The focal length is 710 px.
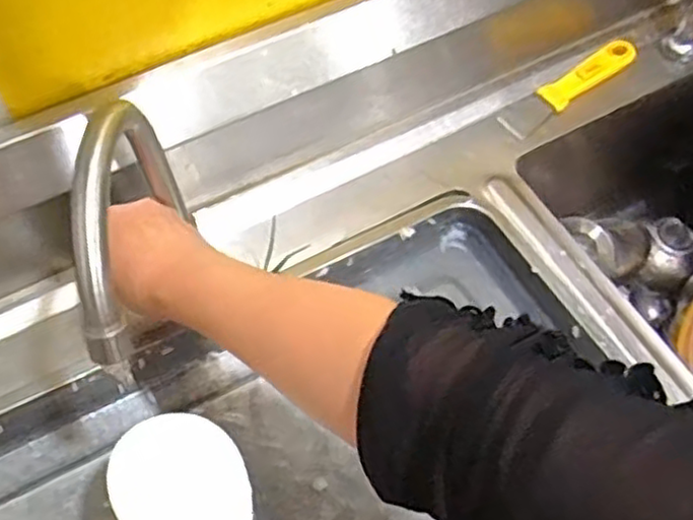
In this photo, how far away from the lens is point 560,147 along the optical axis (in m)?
1.00

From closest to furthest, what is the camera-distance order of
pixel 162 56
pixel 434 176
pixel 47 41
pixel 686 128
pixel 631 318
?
pixel 47 41 < pixel 162 56 < pixel 631 318 < pixel 434 176 < pixel 686 128

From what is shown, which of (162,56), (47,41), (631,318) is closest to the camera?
(47,41)

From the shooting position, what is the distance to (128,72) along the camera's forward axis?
521 millimetres

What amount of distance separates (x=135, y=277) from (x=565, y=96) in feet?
1.61

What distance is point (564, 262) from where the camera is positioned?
63.6cm

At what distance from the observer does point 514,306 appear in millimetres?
624

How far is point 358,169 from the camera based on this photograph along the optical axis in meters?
0.68

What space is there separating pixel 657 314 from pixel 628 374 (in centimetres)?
67.3

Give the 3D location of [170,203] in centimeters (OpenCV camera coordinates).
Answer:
(-12.1, -3.6, 48.4)

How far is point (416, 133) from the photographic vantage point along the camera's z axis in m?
0.70

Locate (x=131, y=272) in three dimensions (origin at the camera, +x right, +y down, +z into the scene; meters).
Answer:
(-0.132, 0.009, 0.426)

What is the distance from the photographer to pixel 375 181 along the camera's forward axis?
0.68 m

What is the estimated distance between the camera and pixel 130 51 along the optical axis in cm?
50.9

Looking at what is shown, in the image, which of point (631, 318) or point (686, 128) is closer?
point (631, 318)

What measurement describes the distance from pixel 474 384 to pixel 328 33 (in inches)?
14.51

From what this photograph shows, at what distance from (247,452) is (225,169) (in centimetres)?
23.6

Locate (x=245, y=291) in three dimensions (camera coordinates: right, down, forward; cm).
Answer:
(-5.5, 1.9, 37.6)

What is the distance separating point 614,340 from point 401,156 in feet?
0.84

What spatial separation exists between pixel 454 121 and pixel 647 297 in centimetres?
39.1

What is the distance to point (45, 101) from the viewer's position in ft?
1.61
